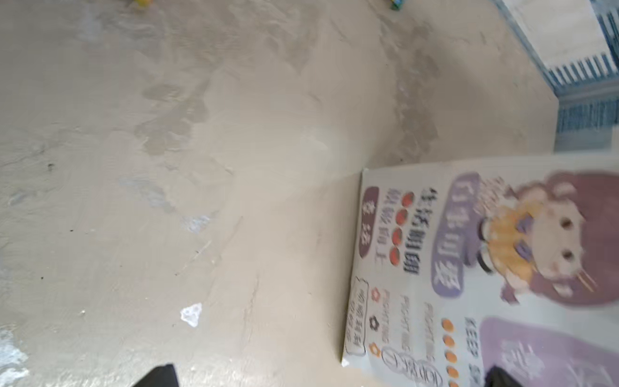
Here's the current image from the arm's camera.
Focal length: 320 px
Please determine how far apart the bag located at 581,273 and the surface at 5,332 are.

Approximately 13.2 in

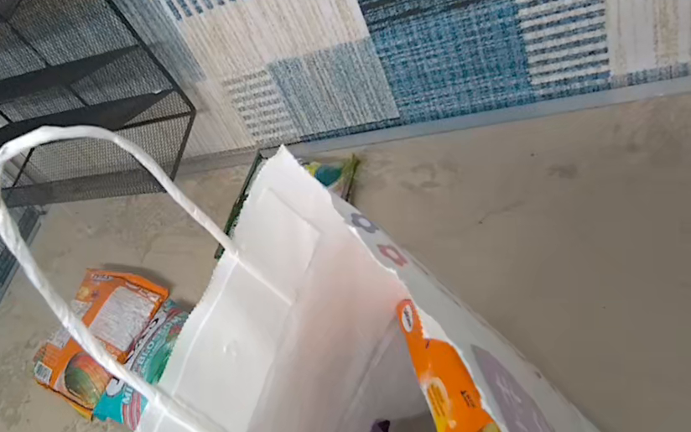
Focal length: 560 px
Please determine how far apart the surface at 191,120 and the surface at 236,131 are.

Approximately 3.1 in

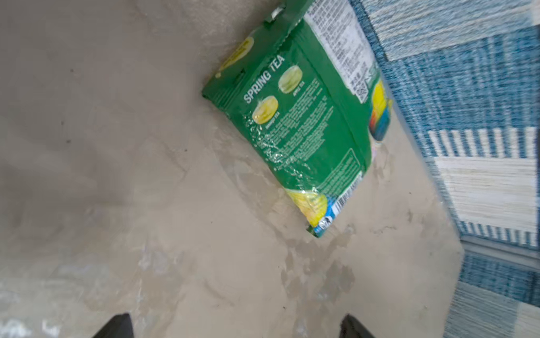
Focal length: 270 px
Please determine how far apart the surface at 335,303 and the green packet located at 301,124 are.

Approximately 7.6 in

